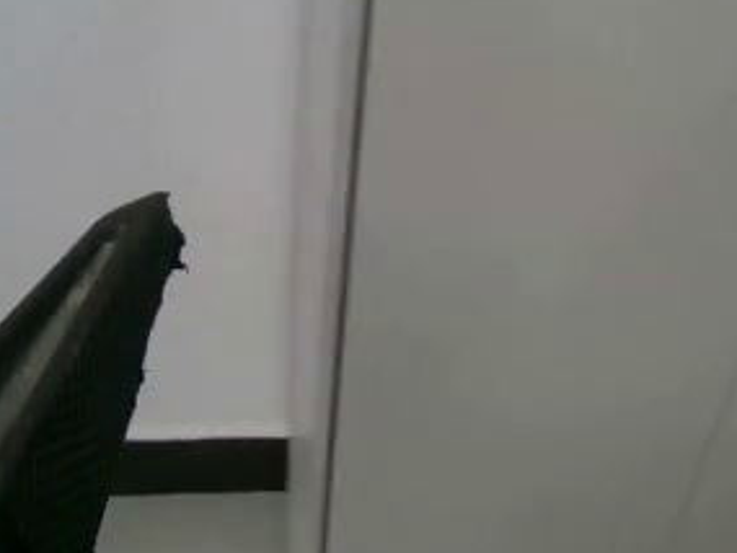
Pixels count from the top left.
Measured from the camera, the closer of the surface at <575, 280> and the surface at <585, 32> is the surface at <585, 32>.
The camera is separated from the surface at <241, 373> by 0.716 m.
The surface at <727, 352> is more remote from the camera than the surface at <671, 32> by 0.111 m.
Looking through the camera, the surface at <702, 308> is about 0.425 m away.
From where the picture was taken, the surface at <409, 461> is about 0.455 m away.
